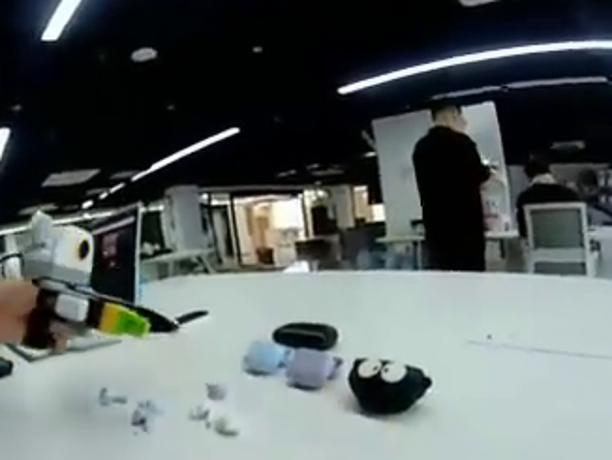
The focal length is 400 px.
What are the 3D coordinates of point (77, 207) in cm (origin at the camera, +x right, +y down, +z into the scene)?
(-336.0, -48.6, 525.2)

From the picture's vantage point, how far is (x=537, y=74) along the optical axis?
13.238 feet

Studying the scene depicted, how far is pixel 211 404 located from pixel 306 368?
0.10m

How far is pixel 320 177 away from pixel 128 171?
2.79 metres

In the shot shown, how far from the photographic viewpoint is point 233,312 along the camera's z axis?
787mm

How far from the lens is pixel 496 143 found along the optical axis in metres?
3.54

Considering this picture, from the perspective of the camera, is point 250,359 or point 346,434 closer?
point 346,434

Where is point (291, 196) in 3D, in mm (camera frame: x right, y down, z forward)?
(-192, -478, 5579)

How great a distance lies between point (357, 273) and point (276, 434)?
0.93 m

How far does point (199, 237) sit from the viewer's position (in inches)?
210.47

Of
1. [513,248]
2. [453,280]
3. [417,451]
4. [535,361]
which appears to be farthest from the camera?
[513,248]

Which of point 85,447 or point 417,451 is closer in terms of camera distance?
point 417,451

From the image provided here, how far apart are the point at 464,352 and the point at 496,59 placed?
14.605 feet

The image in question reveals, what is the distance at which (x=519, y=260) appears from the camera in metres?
2.75

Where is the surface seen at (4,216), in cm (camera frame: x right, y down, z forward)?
(-440.1, -45.9, 467.9)

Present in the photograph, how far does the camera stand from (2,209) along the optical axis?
4.65 meters

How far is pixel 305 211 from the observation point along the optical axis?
17.681ft

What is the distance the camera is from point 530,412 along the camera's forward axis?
268 millimetres

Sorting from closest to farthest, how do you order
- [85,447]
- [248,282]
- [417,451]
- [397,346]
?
1. [417,451]
2. [85,447]
3. [397,346]
4. [248,282]

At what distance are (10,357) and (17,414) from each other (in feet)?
1.21

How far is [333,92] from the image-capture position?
4.61 meters

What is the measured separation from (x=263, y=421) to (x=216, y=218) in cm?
519.8

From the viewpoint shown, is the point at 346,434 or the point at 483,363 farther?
the point at 483,363
